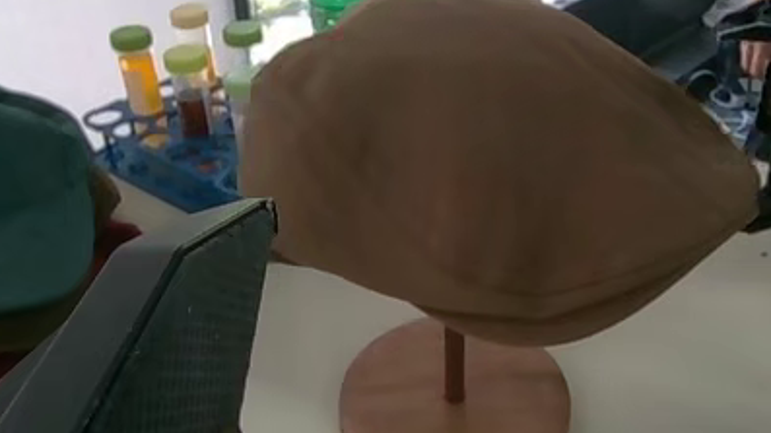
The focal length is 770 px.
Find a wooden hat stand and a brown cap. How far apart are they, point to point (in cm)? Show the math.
Wooden hat stand: pixel (453, 426), depth ≈ 44.1 cm
Brown cap: pixel (470, 156), depth ≈ 29.7 cm
Difference in the image plane ≈ 15.3 cm
Depth difference = 44.1 − 29.7 = 14.4 cm
Straight-line distance = √(difference in the image plane² + depth difference²) = √(15.3² + 14.4²) = 21.0 cm
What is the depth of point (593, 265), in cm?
29.2
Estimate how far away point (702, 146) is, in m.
0.318
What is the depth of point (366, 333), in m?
0.518
